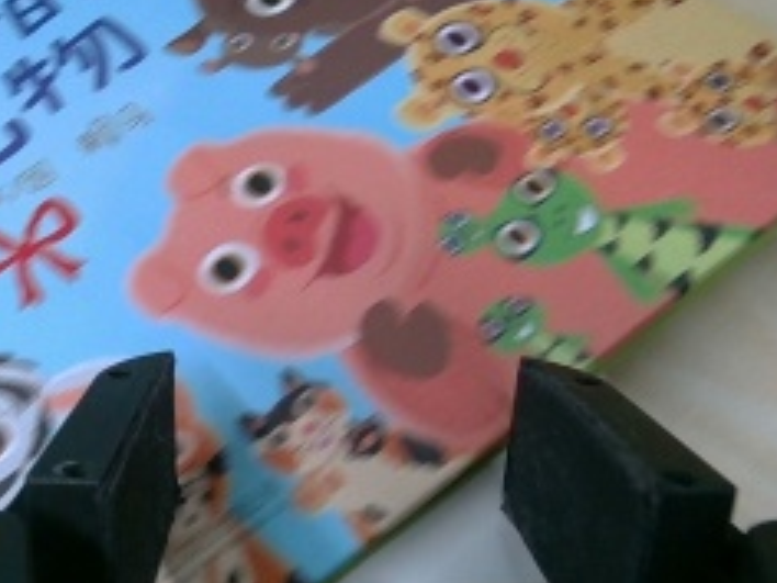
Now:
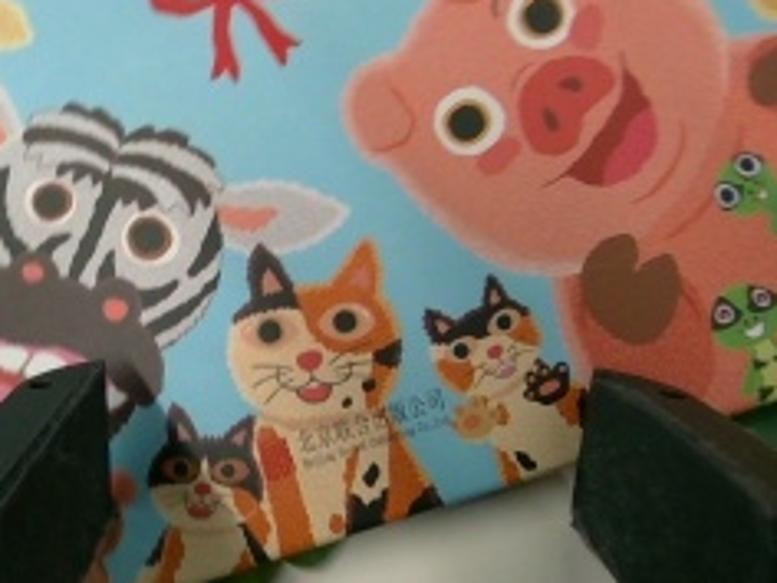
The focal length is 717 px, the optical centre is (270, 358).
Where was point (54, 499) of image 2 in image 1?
on the gripper
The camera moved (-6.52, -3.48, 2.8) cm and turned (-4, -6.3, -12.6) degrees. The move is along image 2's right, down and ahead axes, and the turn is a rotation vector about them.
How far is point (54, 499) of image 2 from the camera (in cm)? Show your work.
Match in image 1: it moves with the camera, so can't triangulate
Estimated depth ≈ 7.5 cm
